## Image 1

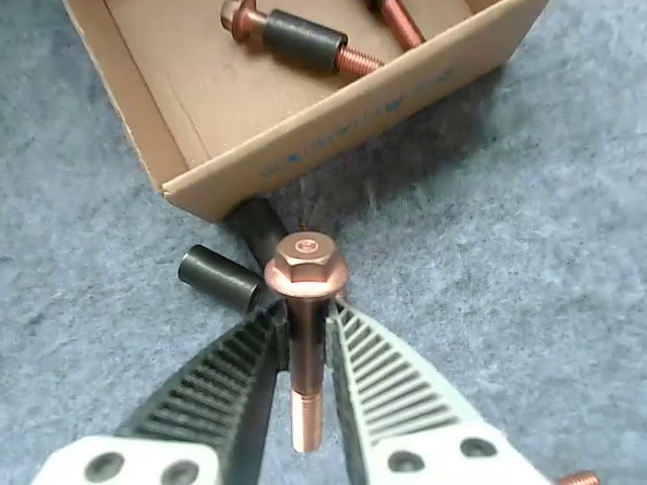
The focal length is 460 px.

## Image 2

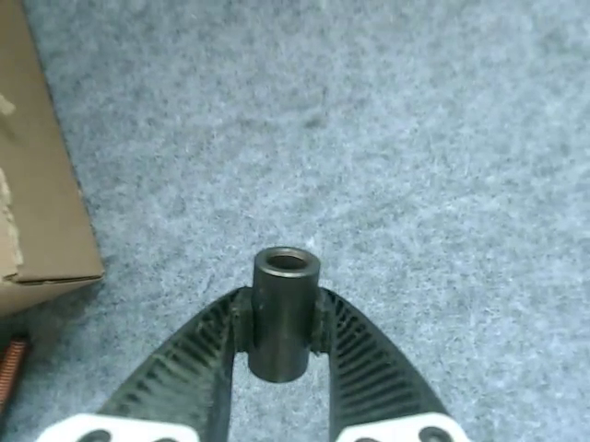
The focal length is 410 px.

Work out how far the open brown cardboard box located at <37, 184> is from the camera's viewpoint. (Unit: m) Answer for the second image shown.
0.157 m
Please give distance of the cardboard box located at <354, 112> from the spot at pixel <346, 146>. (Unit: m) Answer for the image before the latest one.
0.031 m
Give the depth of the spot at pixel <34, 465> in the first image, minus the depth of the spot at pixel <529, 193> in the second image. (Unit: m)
0.037 m
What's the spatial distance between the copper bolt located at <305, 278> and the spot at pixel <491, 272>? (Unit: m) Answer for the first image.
0.114 m
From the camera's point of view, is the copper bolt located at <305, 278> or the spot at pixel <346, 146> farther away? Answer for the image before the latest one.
the spot at pixel <346, 146>
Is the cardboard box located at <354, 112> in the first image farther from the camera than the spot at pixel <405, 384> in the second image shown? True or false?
true
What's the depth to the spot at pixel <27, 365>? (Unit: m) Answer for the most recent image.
0.185 m
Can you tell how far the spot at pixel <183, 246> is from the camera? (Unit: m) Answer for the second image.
0.182 m
